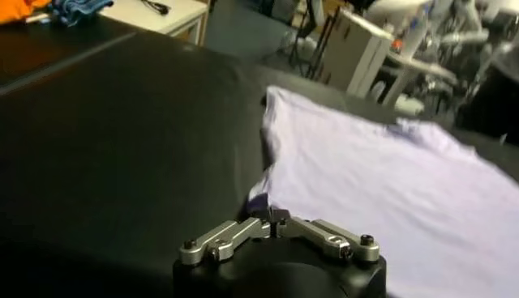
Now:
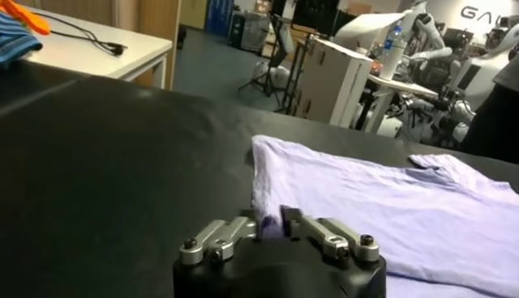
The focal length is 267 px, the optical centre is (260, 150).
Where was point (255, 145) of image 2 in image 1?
[268, 92]
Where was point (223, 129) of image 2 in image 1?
[246, 80]
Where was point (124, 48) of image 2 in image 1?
[168, 8]
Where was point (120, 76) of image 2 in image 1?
[166, 33]
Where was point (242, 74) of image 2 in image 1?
[269, 43]
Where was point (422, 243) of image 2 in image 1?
[377, 168]
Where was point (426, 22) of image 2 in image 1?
[466, 1]
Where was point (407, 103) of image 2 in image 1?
[430, 85]
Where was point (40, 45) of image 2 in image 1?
[112, 3]
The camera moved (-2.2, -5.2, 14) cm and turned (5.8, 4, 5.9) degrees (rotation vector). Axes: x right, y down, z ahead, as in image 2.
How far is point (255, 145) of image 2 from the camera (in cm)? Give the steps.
Same point in image 1: (268, 92)
Lens distortion: small
With the camera's turn undone = (268, 92) rotated by (-5.8, -4, -5.9) degrees = (245, 120)
Shift in y = 120 − 145 = -25 px
Pixels from centre = 120 − 150 = -30 px
Depth = (focal length × move down − pixels from centre × move ahead) / shift = (267 × (-5.2) − (-30) × 14) / (-25) = (-1388.4 − (-420)) / (-25) = -968.4 / (-25) = 38.7 cm
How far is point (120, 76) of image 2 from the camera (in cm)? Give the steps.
Same point in image 1: (166, 33)
Lens distortion: small
With the camera's turn undone = (166, 33) rotated by (-5.8, -4, -5.9) degrees = (138, 72)
Shift in x = 138 − 120 = 18 px
Pixels from centre = 138 − 260 = -122 px
Depth = (focal length × move right − pixels from centre × move ahead) / shift = (267 × (-2.2) − (-122) × 14) / 18 = (-587.4 − (-1708)) / 18 = 1120.6 / 18 = 62.3 cm
